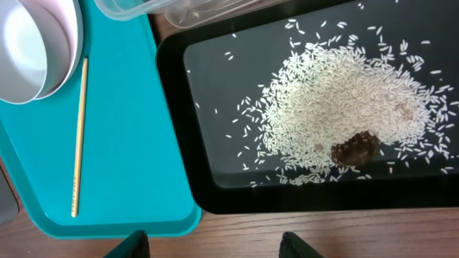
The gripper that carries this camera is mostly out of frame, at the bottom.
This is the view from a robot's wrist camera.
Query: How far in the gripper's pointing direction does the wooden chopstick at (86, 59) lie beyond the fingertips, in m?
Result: 0.264 m.
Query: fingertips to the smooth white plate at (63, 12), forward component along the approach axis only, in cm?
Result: 26.6 cm.
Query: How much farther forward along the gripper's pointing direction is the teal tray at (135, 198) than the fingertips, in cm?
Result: 24.0 cm.
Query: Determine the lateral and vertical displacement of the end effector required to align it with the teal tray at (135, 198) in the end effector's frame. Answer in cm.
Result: Left by 10.6 cm, down by 15.2 cm.
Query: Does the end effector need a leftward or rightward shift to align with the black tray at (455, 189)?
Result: Right.
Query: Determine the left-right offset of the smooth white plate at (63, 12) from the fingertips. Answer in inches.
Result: Left by 6.6 in.
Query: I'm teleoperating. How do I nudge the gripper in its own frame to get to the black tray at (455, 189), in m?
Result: Right by 0.213 m, down by 0.067 m, forward by 0.135 m.
